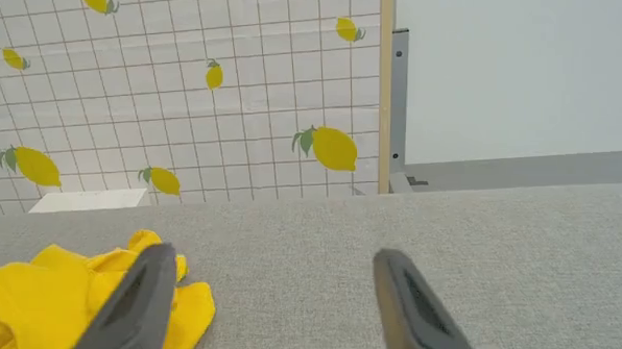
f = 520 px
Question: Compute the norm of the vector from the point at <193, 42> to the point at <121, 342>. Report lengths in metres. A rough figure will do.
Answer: 0.87 metres.

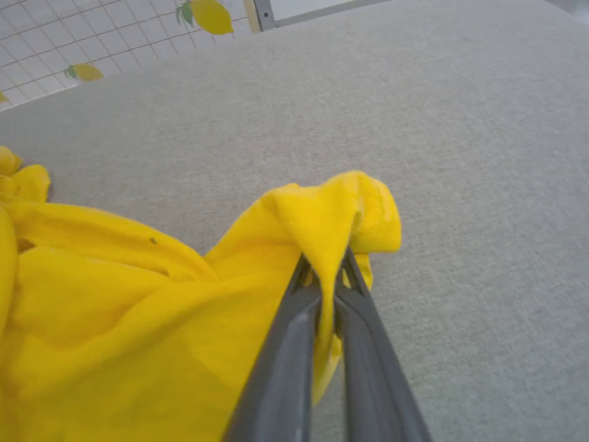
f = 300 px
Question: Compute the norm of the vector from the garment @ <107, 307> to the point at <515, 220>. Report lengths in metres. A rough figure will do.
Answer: 0.22 metres.

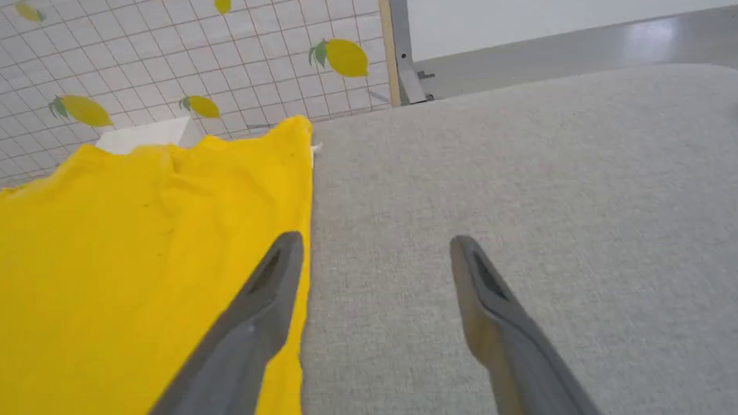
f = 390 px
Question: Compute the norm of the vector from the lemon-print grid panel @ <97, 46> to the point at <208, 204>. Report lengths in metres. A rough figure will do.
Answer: 0.70 metres.

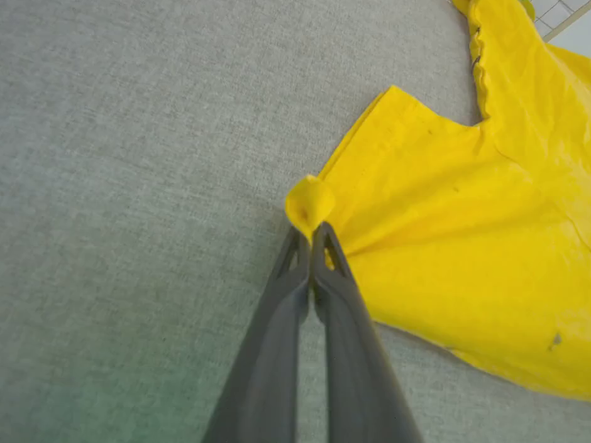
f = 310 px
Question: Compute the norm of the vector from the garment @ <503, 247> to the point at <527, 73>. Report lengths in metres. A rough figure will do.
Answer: 0.16 metres.

